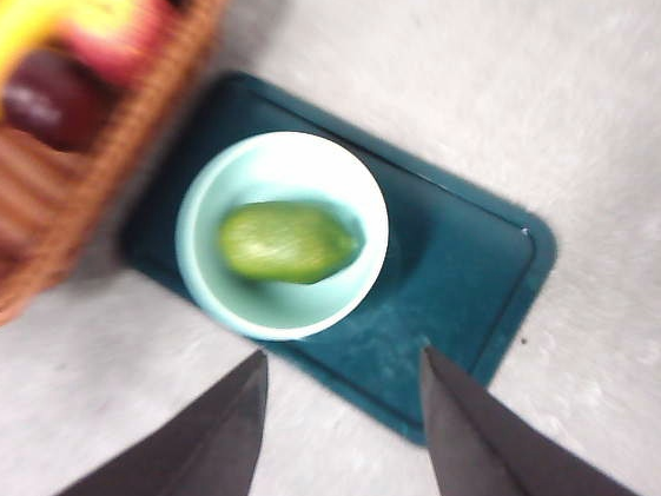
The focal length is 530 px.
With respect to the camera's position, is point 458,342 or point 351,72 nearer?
point 458,342

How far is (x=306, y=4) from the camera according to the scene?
39.4cm

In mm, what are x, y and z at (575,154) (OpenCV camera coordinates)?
(160, -61, 344)

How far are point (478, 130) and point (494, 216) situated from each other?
0.202 ft

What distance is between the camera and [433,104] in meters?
0.37

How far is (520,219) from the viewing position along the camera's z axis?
33.6 cm

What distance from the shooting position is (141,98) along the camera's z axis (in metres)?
0.33

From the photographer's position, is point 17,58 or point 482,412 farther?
point 17,58

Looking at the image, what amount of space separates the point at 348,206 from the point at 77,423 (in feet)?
0.77

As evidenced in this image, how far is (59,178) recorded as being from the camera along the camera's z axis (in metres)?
0.39

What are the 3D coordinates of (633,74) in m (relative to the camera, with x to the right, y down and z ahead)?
(0.200, -0.115, 0.347)

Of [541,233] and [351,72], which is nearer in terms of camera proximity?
[541,233]

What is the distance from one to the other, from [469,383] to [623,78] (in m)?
0.33

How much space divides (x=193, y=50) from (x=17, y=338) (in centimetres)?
23.8

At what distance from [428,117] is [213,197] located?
0.16 m

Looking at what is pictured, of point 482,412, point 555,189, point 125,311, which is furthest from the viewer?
point 125,311

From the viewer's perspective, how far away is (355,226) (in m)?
0.33

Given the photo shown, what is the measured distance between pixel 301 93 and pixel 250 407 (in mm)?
313

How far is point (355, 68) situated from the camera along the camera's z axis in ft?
1.25

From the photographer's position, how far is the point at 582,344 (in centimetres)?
32.3

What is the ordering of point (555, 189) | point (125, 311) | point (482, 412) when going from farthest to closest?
point (125, 311)
point (555, 189)
point (482, 412)

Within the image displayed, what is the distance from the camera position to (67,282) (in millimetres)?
386

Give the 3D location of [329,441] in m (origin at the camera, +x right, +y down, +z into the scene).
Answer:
(-0.001, 0.122, 0.338)
